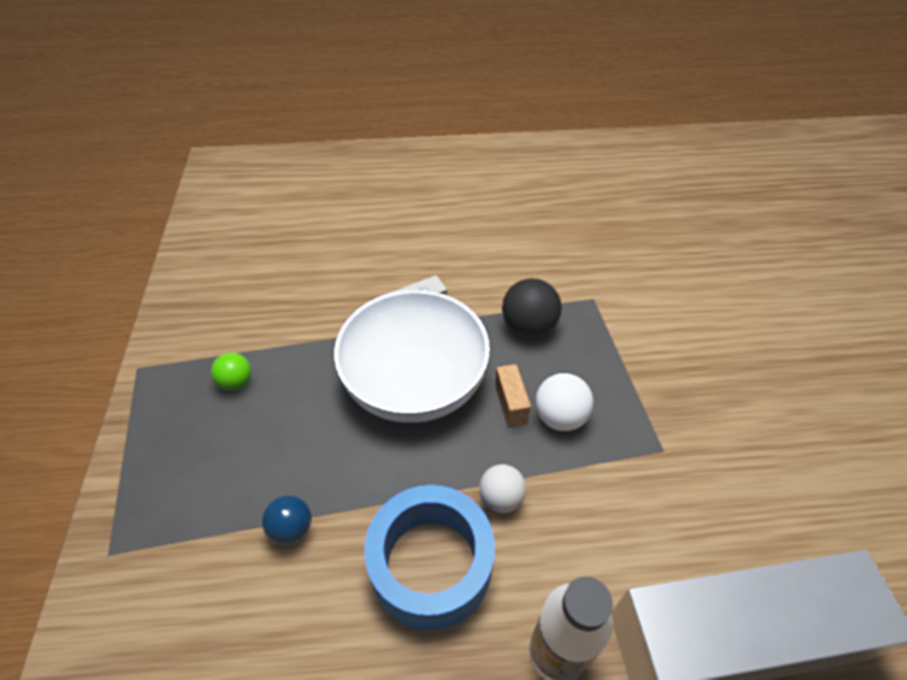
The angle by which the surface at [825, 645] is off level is 0°.
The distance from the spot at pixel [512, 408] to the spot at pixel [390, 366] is 150 millimeters.
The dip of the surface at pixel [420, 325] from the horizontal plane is 45°.
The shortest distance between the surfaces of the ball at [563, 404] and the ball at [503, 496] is 61 millimeters.
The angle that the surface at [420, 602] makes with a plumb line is 90°.
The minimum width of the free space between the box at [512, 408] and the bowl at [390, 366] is 12 millimeters.
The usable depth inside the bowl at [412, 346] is 52 millimeters.
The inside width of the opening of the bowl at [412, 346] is 150 millimeters.
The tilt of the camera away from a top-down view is 38°.
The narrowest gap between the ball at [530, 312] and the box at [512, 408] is 49 millimeters.
